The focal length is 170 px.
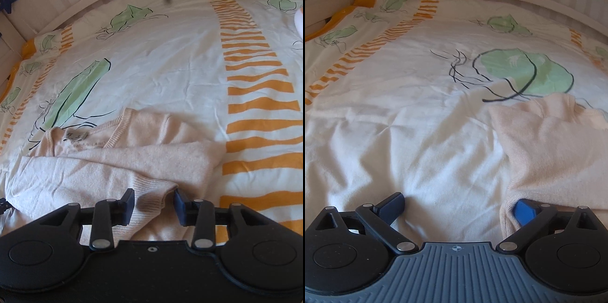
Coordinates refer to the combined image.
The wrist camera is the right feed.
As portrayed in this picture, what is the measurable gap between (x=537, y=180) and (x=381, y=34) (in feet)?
2.135

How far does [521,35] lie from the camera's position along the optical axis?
555mm

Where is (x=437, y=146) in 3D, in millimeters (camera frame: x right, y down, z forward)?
(-18, -5, 169)

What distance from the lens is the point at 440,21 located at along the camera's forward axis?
0.603m

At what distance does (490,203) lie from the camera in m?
0.135

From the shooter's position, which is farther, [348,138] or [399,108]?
[399,108]

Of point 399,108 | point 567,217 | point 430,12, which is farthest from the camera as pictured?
point 430,12

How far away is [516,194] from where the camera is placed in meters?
0.128

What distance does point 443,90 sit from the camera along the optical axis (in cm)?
23.3

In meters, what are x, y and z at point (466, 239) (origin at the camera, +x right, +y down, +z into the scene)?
(0.007, 0.062, 0.113)

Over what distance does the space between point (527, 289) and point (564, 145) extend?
173 millimetres

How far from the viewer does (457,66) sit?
311 millimetres

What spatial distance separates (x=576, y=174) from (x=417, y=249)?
0.160m

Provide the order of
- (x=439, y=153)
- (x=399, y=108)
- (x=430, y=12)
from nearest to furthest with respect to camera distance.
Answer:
(x=439, y=153) < (x=399, y=108) < (x=430, y=12)

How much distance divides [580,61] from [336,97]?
709 millimetres

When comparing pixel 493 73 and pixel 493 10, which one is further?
pixel 493 10

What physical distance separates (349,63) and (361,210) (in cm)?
40.9

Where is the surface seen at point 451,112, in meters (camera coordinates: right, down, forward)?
(-0.006, -0.045, 0.198)

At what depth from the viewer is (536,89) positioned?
0.265 m

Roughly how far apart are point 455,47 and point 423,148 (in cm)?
34.1

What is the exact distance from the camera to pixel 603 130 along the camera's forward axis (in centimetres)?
19.0

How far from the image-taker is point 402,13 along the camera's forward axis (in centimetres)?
64.9

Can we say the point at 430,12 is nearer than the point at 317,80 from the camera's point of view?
No
